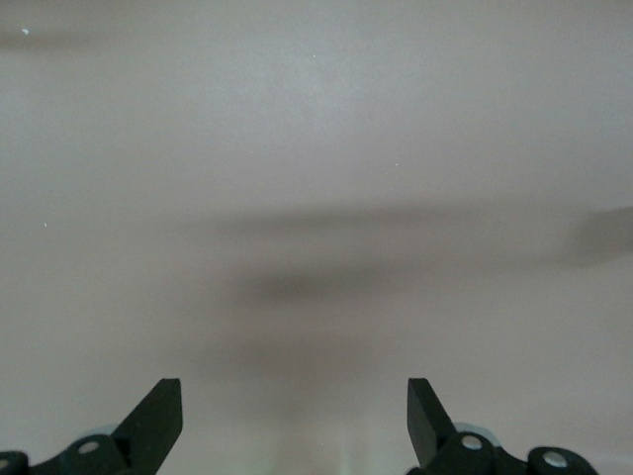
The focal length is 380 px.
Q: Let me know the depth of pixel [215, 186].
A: about 52.7 centimeters
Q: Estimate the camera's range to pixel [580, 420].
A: about 64.8 centimeters
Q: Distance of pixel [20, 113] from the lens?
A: about 49.6 centimeters
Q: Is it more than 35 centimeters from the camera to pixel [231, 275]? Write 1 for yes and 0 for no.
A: 1
